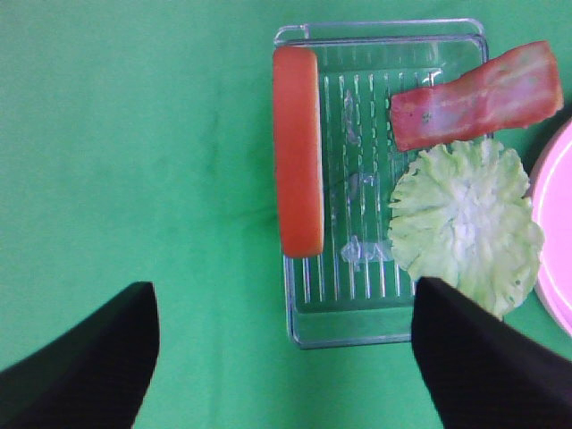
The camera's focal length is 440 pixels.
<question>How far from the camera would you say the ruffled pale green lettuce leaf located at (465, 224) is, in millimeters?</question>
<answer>about 300 mm</answer>
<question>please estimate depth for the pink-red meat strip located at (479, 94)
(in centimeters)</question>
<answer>about 28.3 cm</answer>
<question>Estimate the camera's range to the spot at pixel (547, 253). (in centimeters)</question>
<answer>about 31.7 cm</answer>
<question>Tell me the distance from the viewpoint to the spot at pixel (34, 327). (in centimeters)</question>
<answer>about 30.2 cm</answer>
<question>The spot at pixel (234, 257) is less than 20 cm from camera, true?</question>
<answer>no</answer>
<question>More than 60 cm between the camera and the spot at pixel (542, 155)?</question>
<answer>no</answer>
